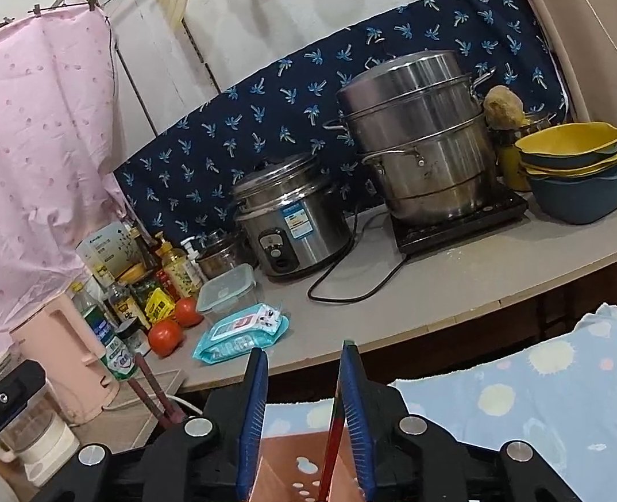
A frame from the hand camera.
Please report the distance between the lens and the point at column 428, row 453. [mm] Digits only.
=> 64
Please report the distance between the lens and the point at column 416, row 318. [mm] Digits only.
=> 512
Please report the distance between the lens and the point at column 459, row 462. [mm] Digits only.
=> 60
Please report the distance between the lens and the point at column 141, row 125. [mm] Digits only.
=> 1145
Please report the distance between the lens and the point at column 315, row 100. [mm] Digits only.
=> 939
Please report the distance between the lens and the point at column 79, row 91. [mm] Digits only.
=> 928
